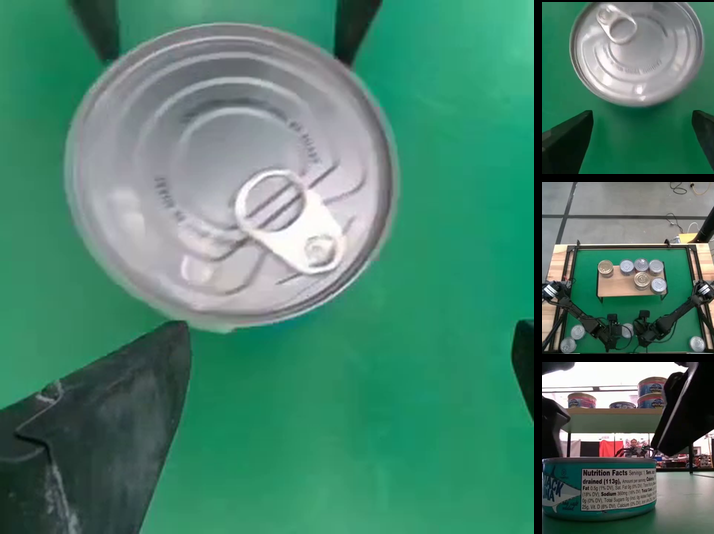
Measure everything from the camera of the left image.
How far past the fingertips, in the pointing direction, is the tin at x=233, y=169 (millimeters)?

roughly 36 millimeters

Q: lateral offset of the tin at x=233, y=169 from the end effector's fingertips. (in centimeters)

3.4 centimeters to the left

